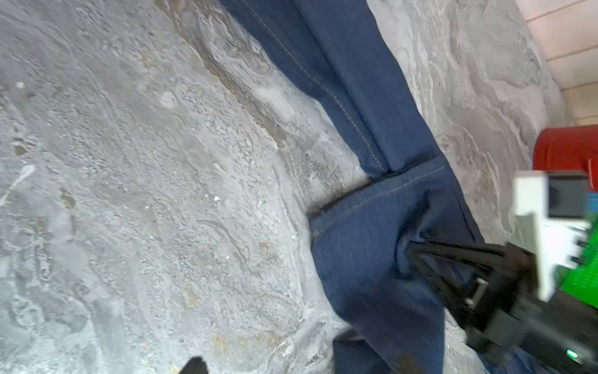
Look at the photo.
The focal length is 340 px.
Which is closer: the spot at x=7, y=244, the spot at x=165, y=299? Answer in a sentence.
Comparing the spot at x=7, y=244 with the spot at x=165, y=299, the nearer to the camera is the spot at x=7, y=244.
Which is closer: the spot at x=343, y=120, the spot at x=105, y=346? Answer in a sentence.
Comparing the spot at x=343, y=120 with the spot at x=105, y=346, the nearer to the camera is the spot at x=105, y=346.
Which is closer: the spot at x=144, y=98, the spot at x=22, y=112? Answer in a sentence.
Comparing the spot at x=144, y=98 with the spot at x=22, y=112, the nearer to the camera is the spot at x=22, y=112.
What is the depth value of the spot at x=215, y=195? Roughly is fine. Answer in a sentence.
Along the camera's viewing axis, the spot at x=215, y=195 is 24 centimetres out.
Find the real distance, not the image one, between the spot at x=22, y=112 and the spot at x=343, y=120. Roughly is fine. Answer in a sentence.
The spot at x=22, y=112 and the spot at x=343, y=120 are 22 centimetres apart.
